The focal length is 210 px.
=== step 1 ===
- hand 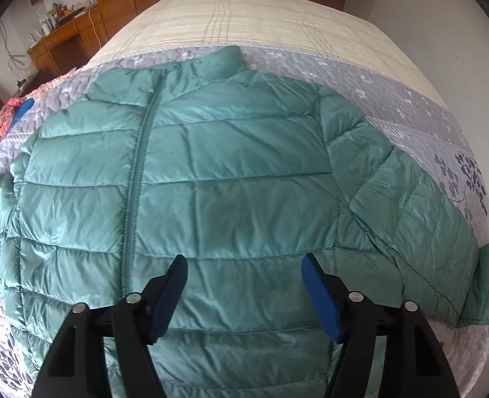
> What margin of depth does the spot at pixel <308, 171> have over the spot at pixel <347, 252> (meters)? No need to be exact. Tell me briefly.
0.02 m, approximately.
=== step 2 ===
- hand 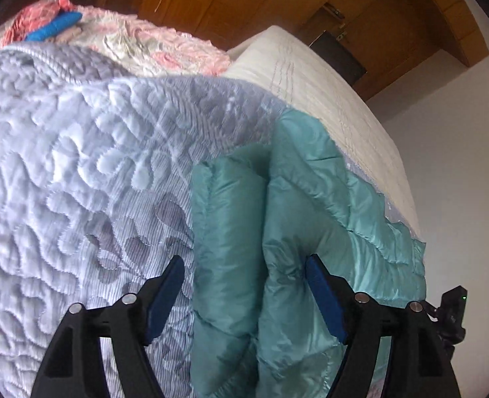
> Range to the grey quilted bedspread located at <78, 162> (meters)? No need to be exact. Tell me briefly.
0.10 m.
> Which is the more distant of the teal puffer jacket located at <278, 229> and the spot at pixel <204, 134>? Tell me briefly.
I'd go with the spot at pixel <204, 134>.
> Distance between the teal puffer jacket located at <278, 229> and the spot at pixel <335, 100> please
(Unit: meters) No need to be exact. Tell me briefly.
Somewhere around 0.57 m.
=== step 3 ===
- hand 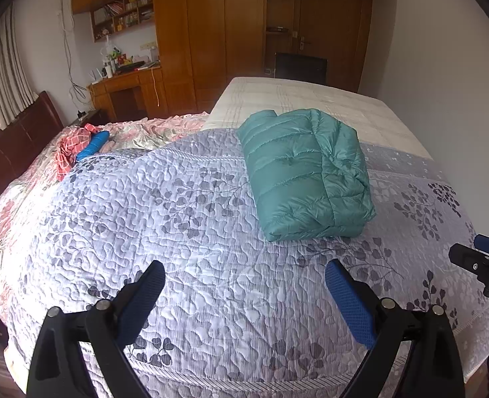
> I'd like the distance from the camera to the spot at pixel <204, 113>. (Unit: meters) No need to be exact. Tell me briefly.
I'd estimate 1.35 m.
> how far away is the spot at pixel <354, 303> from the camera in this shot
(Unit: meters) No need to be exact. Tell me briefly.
Somewhere near 0.07 m.
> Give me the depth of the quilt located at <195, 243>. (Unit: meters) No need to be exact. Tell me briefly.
About 0.34 m from the camera.
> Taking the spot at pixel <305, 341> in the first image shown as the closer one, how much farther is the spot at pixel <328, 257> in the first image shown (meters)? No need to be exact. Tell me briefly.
That's about 0.03 m.
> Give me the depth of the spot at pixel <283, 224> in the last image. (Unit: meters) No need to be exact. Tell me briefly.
Estimated at 0.26 m.
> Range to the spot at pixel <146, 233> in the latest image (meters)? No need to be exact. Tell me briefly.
It's roughly 0.36 m from the lens.
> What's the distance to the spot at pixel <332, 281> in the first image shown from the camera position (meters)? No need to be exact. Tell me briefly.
Estimated at 0.08 m.
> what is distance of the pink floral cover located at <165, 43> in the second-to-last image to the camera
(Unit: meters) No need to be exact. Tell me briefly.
0.67 m or so.
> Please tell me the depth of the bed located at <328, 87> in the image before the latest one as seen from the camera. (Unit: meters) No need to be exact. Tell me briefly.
It's 0.55 m away.
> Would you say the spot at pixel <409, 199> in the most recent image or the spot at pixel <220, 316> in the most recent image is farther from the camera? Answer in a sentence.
My answer is the spot at pixel <409, 199> in the most recent image.
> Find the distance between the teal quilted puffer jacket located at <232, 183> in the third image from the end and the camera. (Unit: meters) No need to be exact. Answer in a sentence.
The teal quilted puffer jacket located at <232, 183> in the third image from the end sits about 0.16 m away.
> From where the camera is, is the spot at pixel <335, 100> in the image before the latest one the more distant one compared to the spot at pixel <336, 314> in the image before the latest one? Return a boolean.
true
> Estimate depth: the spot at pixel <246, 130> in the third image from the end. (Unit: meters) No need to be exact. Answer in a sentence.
The spot at pixel <246, 130> in the third image from the end sits about 0.18 m away.
